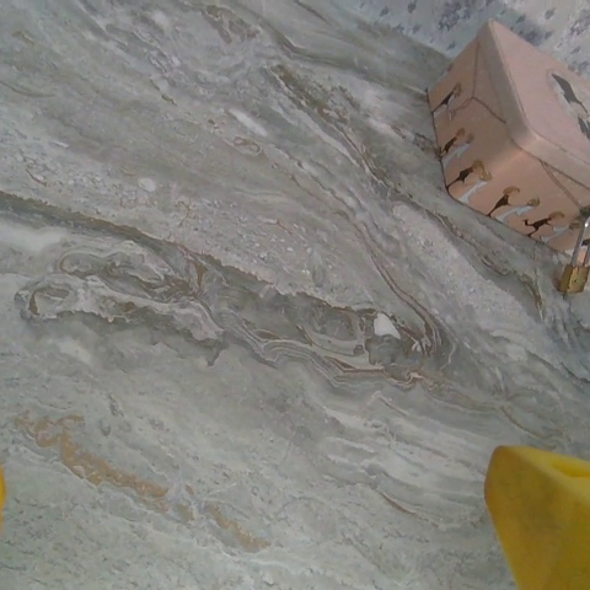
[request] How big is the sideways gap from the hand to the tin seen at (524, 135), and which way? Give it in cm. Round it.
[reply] right 23 cm
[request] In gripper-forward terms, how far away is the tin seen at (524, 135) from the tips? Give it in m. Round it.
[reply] 0.33 m
